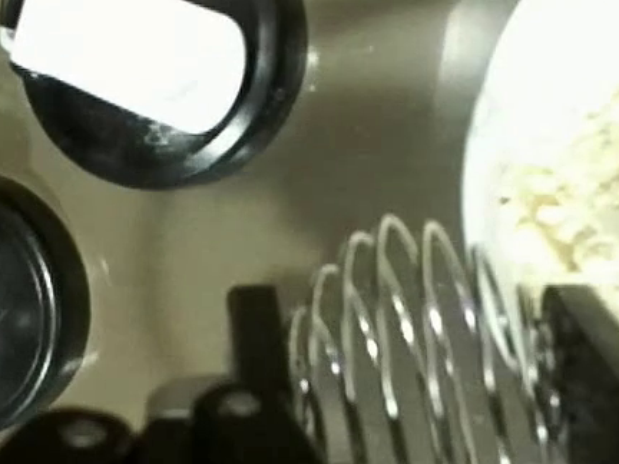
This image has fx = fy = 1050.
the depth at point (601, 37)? Close to 24.8 cm.
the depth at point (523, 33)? Close to 24.9 cm.
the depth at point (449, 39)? Close to 32.3 cm.
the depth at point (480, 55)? Close to 32.0 cm.
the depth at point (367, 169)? Close to 33.3 cm.
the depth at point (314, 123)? Close to 33.7 cm.
